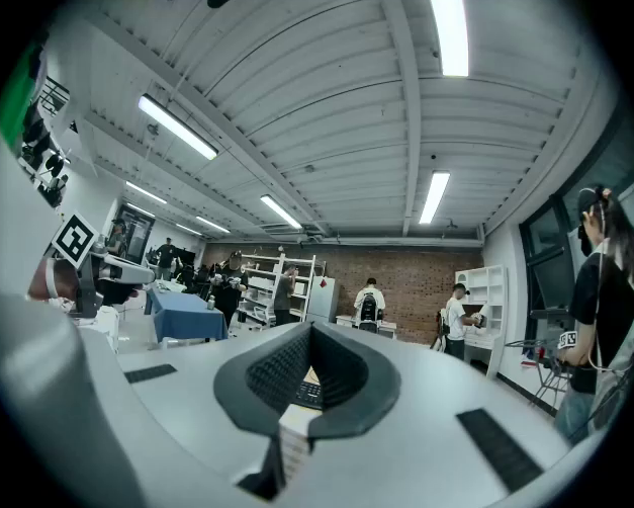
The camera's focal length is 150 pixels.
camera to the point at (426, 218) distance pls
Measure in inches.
About 82.5 in.
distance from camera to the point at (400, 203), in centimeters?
About 246.3 cm.
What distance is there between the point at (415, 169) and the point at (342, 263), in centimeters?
About 281.8 cm.
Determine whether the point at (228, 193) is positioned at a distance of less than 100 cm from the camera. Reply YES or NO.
NO.
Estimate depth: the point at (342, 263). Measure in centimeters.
About 395.1 cm.
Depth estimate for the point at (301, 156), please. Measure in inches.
About 73.3 in.
